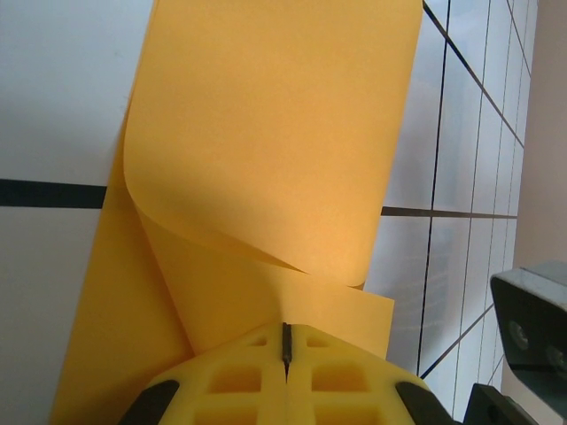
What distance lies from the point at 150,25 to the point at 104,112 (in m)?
0.02

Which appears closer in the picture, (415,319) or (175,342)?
(175,342)

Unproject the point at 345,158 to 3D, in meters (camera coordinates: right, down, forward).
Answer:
(0.022, -0.020, 0.122)

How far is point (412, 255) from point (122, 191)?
0.15m

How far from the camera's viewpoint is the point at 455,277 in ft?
0.84

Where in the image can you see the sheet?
(266, 133)

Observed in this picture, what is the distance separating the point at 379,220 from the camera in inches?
5.86

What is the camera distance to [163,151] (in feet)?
0.23

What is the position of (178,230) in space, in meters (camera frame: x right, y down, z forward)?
(-0.022, 0.003, 0.074)

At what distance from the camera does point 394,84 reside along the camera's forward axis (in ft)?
0.48

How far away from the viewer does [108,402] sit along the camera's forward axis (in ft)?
0.21

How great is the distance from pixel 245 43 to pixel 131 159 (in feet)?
0.13

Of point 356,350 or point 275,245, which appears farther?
point 275,245

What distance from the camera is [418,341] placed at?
20.1 centimetres

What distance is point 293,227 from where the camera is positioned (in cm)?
10.3

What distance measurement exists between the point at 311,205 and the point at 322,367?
0.167 feet

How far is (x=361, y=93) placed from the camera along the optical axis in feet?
0.41
